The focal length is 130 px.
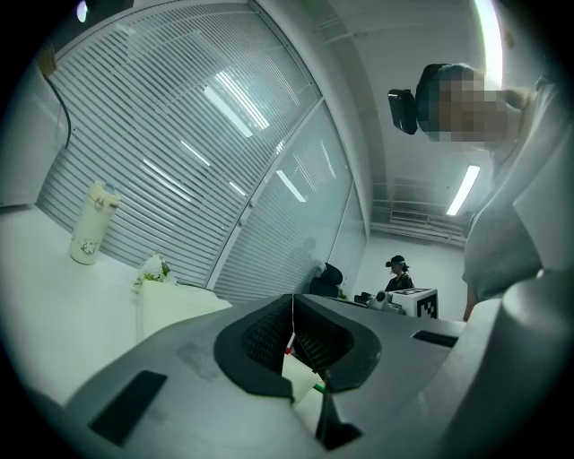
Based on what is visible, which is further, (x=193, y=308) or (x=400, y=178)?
(x=400, y=178)

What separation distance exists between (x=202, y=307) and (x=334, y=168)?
1.417 meters

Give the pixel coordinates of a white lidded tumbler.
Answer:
(91,223)

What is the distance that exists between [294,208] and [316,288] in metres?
0.718

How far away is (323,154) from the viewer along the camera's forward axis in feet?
3.495

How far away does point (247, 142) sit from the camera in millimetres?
557

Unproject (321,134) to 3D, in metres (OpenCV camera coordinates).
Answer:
(0.265, -0.794, 1.006)

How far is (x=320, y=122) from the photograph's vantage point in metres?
0.976

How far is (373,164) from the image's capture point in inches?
95.66

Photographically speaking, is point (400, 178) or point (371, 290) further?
point (371, 290)

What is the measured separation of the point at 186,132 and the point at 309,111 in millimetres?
907

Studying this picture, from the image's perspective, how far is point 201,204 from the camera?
1.510ft

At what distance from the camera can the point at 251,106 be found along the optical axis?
0.526 metres

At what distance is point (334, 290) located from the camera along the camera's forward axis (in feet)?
4.283

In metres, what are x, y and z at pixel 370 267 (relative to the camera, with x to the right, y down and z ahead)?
(2.035, 1.010, 3.062)

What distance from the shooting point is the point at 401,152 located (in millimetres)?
1850

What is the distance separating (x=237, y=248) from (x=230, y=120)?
58.2 cm

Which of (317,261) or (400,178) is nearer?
(317,261)
